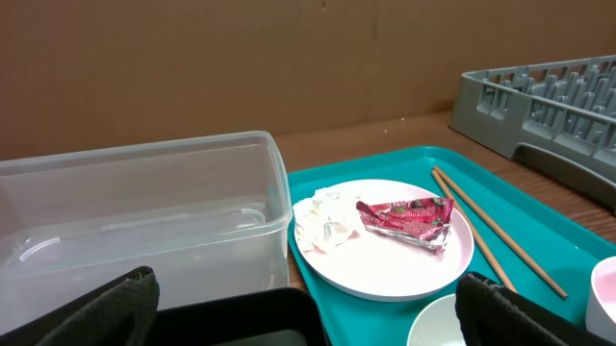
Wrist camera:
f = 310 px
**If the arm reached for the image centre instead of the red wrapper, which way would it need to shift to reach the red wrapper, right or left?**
Right

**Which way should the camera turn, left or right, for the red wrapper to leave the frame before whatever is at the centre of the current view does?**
Left

